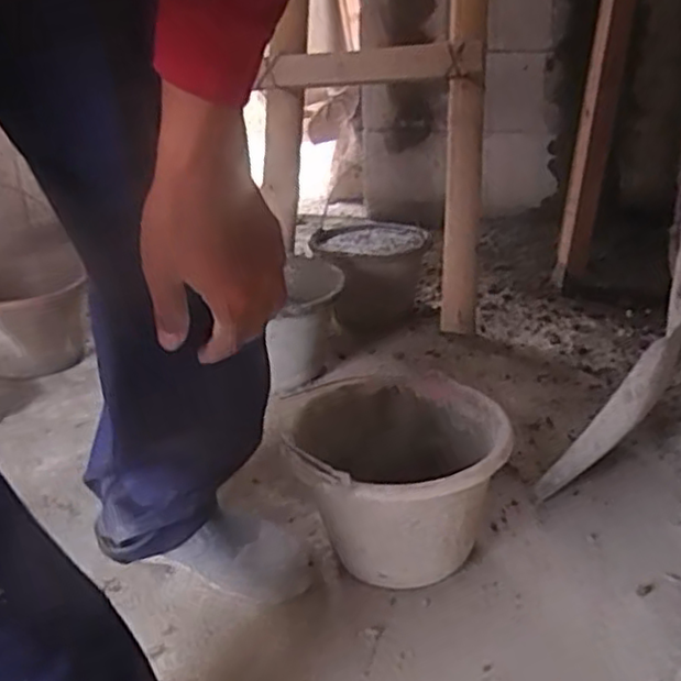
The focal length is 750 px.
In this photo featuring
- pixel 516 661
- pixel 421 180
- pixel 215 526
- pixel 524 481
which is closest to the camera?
pixel 516 661

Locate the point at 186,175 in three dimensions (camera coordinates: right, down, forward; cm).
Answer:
(-9.5, -10.2, 46.9)

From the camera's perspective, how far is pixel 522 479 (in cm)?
98.3

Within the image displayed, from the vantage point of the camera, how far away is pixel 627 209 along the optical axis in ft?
6.17

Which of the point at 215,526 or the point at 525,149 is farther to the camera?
the point at 525,149

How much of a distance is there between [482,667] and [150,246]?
0.49 metres

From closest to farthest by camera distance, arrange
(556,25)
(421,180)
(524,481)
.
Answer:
(524,481) → (556,25) → (421,180)

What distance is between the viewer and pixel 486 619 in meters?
0.75

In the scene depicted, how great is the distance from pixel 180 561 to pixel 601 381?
0.74 meters

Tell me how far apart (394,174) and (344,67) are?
2.721 ft

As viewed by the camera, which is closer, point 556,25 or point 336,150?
point 556,25

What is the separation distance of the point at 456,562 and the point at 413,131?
1.54 m

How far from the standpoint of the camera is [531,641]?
0.72 m

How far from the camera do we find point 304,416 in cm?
87.4

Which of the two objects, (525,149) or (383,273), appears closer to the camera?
(383,273)

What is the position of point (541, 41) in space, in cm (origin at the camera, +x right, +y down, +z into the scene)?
(50.4, -74.9, 187.6)

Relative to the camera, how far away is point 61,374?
1308 mm

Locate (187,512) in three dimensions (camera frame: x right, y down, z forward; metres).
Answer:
(-0.157, 0.176, 0.772)

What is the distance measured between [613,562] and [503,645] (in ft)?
0.61

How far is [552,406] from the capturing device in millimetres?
1123

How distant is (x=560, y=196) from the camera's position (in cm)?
192.5

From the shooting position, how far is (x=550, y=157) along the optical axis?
76.67 inches

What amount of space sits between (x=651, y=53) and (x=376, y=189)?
79.6 cm
